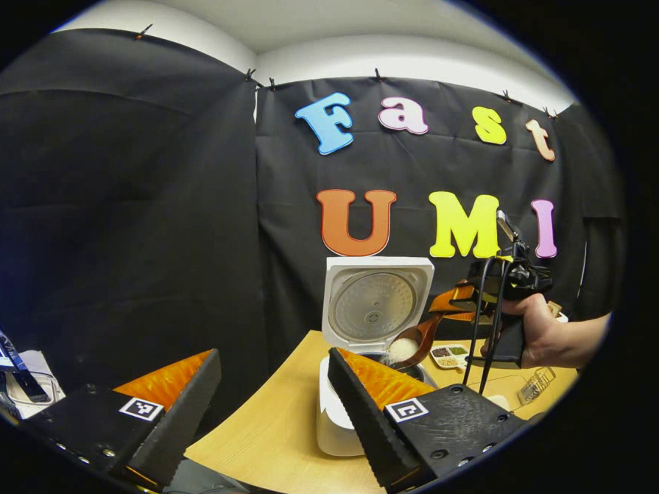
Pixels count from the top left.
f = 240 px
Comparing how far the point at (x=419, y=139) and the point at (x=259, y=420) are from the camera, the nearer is the point at (x=259, y=420).
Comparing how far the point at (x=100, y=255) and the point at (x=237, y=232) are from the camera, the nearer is the point at (x=100, y=255).
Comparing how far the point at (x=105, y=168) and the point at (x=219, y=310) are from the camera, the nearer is the point at (x=105, y=168).
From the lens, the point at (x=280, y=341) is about 0.95 m away.
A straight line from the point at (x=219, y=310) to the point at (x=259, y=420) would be 0.49 m long.
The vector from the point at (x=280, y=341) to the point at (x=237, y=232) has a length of 0.58 m.
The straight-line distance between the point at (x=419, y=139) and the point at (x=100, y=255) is 1.17 m.
